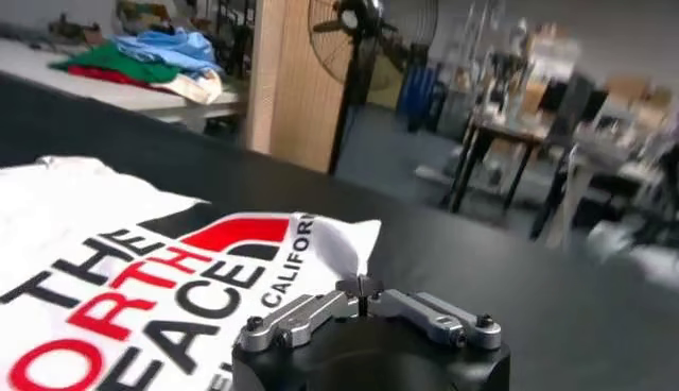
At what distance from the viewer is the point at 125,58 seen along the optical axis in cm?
88.2

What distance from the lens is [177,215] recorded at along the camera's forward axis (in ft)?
1.090

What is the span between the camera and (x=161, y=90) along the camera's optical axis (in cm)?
83.0

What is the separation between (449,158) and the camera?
8.294ft

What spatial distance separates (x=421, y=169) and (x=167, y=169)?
2051mm

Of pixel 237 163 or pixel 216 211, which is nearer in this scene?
pixel 216 211

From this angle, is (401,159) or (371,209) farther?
(401,159)

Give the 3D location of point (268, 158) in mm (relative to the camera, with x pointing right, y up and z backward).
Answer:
(-99, 58, -474)

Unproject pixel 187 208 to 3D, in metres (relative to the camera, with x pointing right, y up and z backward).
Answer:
(-0.154, -0.007, -0.347)

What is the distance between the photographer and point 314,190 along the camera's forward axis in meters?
0.391

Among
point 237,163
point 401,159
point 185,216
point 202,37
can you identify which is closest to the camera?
point 185,216

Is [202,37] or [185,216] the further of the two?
[202,37]

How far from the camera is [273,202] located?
36.9 cm

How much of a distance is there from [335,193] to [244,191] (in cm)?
10.1

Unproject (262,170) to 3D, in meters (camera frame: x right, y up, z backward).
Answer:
(-0.100, 0.039, -0.442)

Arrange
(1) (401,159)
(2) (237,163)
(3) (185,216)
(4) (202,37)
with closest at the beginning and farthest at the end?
(3) (185,216)
(2) (237,163)
(4) (202,37)
(1) (401,159)

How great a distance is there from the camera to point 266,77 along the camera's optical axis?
100.5 centimetres

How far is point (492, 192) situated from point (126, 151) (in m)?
2.048

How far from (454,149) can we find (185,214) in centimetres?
261.9

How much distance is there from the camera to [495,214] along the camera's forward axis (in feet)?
6.275

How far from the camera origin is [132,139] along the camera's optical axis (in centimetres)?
54.4

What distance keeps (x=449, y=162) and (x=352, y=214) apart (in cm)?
228.7

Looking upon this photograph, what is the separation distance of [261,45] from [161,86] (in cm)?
28.4
